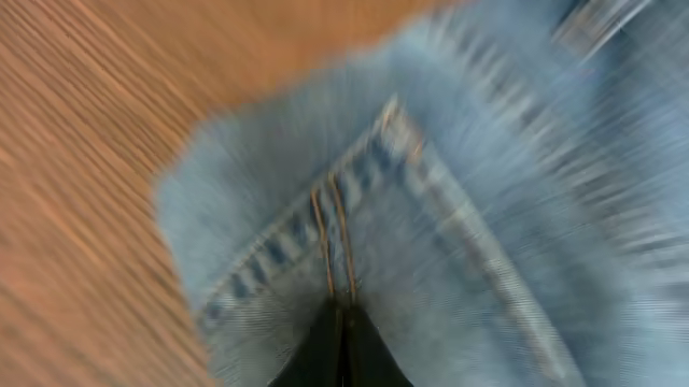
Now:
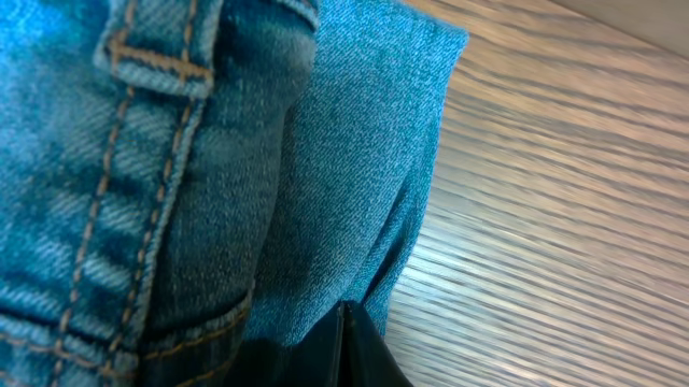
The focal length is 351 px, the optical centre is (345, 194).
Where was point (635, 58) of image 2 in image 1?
out of view
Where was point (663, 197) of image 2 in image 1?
out of view
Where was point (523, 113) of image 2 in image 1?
out of view
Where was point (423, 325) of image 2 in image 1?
out of view
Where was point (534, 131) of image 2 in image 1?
out of view
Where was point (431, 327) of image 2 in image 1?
out of view
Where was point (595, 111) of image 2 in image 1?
out of view
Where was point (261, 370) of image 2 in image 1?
out of view
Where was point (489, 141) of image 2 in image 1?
out of view
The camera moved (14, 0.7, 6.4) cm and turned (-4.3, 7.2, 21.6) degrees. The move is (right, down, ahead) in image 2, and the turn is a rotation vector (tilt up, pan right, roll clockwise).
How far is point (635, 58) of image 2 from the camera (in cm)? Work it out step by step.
In image 1: out of view, so can't triangulate
Depth by eye ≈ 12.6 cm
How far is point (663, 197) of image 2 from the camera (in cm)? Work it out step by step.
In image 1: out of view, so can't triangulate
Depth by eye ≈ 12.0 cm
